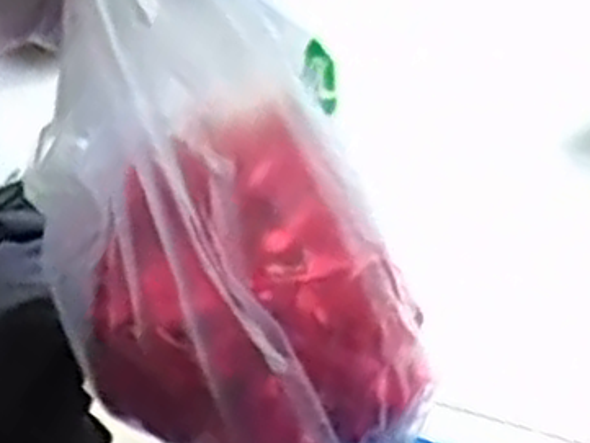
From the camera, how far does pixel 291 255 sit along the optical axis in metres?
0.854

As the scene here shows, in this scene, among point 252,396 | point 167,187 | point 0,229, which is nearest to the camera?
point 167,187

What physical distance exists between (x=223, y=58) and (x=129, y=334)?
213 mm

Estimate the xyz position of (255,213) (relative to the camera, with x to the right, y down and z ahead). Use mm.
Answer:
(-28, -6, 835)

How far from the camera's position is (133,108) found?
73.0cm

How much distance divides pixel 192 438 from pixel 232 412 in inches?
2.35

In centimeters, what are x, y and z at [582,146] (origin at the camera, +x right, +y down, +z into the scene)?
(52.4, -13.6, 204.0)

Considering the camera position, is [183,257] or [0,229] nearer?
[183,257]

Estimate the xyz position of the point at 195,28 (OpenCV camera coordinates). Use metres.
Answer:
(-0.067, -0.130, 0.774)

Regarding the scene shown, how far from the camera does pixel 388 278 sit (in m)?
0.841

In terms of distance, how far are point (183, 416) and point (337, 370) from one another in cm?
12.0

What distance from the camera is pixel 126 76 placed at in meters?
0.723

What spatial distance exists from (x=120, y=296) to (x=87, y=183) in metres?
0.098

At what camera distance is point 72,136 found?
2.497 ft

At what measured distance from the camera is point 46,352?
0.957 metres

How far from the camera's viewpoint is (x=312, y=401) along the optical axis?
82.7 centimetres

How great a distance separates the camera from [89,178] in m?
0.768

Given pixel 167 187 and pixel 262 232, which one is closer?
pixel 167 187

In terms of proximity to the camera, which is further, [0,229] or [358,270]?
[0,229]

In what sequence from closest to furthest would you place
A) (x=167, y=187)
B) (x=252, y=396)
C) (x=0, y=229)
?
(x=167, y=187)
(x=252, y=396)
(x=0, y=229)

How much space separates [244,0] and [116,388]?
12.29 inches

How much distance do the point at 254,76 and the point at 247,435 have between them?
26.0 centimetres

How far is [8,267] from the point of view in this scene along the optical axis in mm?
1087
